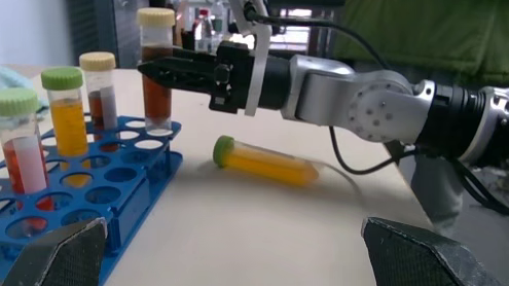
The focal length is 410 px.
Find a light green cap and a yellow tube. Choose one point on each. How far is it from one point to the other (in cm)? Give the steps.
Light green cap: at (59, 77), depth ≈ 33.3 cm
Yellow tube: at (234, 154), depth ≈ 43.2 cm
Difference in the image plane ≈ 16.3 cm
Depth difference = 43.2 - 33.3 = 9.9 cm
Distance = √(difference in the image plane² + depth difference²) = √(16.3² + 9.9²) = 19.1 cm
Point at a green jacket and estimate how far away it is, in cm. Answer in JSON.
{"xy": [436, 9], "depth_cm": 86.2}
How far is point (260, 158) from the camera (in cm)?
42.3
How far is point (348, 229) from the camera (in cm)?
34.8
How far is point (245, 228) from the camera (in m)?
0.35
